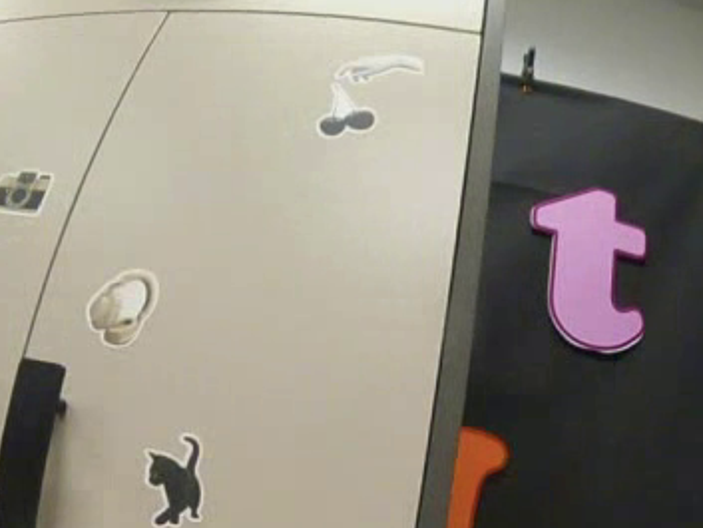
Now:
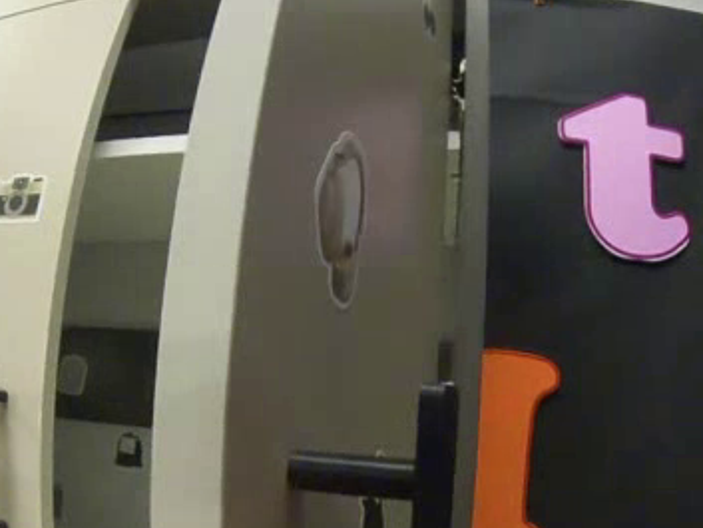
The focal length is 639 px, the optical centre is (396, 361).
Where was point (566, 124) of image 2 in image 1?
[539, 213]
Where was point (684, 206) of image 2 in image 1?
[641, 302]
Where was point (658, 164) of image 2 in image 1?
[620, 259]
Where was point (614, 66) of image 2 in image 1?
[590, 160]
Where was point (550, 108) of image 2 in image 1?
[527, 195]
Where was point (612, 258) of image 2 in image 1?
[569, 347]
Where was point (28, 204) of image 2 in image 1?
[31, 198]
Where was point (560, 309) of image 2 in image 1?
[514, 392]
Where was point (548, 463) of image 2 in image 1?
out of view
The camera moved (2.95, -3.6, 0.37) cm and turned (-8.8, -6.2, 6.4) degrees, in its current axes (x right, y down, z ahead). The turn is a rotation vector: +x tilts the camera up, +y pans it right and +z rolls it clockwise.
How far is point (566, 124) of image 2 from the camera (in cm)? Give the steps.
In image 1: (539, 213)
Lens distortion: too large to triangulate
Depth ≈ 87.4 cm
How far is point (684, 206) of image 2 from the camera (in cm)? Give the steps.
In image 1: (641, 302)
Lens distortion: too large to triangulate
Depth ≈ 85.1 cm
